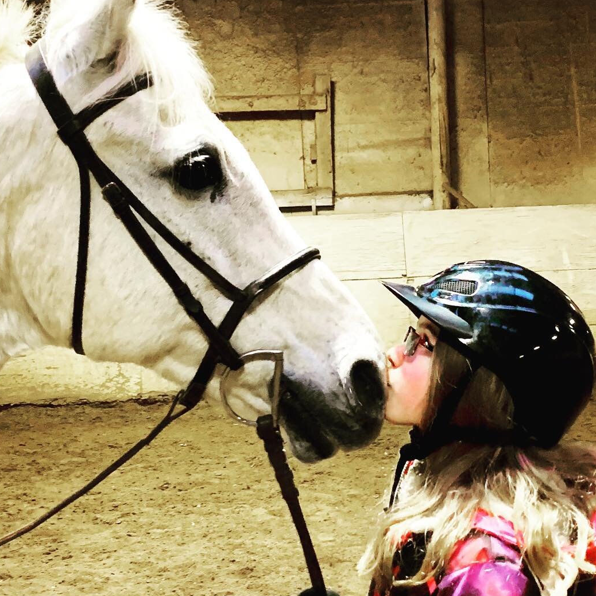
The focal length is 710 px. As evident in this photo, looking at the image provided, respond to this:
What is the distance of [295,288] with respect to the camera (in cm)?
114

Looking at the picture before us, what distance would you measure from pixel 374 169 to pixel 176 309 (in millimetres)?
5695

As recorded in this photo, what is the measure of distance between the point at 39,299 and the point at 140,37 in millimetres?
444

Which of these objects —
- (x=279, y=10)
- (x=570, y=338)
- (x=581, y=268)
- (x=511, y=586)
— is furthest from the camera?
(x=279, y=10)

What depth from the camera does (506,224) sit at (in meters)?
5.23

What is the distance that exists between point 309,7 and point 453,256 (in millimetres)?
2943

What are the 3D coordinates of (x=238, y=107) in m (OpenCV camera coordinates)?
(-0.54, -1.74, 6.44)

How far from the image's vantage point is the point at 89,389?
5.00 metres

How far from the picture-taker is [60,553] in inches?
131

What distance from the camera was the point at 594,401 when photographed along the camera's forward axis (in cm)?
479

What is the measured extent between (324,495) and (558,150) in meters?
4.44

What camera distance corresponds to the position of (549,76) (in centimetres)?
667

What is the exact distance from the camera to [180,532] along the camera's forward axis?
3502mm

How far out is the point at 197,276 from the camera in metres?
1.14

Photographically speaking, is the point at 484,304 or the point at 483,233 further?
the point at 483,233

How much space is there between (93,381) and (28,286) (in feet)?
13.3

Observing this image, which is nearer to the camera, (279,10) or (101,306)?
(101,306)

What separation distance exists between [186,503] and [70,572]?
29.0 inches

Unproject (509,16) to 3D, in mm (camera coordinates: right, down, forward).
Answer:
(2016, -2678, 6677)

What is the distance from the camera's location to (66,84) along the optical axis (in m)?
1.10

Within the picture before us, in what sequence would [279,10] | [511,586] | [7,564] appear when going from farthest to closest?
[279,10] → [7,564] → [511,586]

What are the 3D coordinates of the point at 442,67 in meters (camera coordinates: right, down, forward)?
(1.33, -2.12, 6.46)

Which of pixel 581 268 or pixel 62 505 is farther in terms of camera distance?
pixel 581 268
